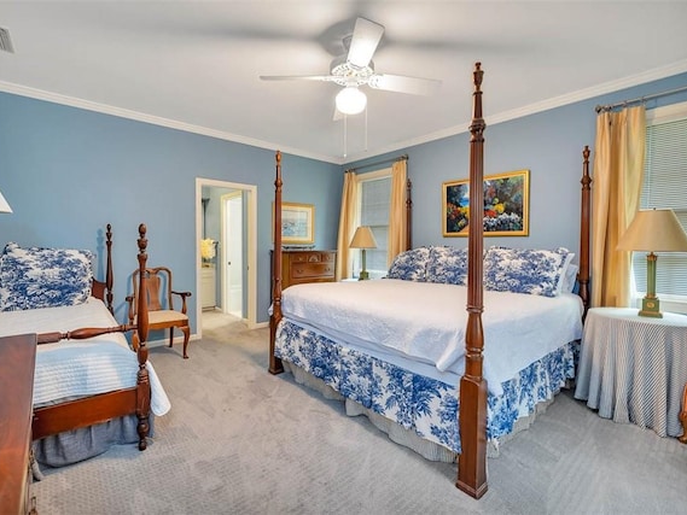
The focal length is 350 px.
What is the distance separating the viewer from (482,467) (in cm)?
172

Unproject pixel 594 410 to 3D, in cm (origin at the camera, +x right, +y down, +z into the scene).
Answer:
(180, 111, 257)

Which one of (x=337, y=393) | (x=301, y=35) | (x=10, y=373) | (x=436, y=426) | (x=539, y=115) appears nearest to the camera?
(x=10, y=373)

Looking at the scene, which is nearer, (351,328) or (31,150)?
(351,328)

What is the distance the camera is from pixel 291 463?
1.90 m

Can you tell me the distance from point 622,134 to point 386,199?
105 inches

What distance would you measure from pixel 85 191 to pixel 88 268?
2.91 ft

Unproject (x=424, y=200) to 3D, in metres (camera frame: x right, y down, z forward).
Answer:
(1.03, -0.73, 4.47)

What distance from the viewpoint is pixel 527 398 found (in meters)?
2.22

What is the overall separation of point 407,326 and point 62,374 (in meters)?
1.88

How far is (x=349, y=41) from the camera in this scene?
7.30 ft

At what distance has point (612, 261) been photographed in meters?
2.95

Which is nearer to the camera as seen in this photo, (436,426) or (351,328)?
(436,426)

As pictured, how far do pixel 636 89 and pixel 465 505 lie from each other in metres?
3.36

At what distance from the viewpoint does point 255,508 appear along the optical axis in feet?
5.20

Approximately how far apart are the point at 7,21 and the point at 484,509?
384 centimetres

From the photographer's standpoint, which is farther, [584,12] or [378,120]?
[378,120]

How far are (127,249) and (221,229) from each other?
2.19m

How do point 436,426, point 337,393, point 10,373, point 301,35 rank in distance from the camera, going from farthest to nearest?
point 337,393
point 301,35
point 436,426
point 10,373

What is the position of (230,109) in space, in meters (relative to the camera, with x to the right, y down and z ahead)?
(-1.17, -1.52, 3.49)

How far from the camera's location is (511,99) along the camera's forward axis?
10.9 feet

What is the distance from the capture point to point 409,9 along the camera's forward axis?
2012 millimetres

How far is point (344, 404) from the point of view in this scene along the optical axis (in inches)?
104
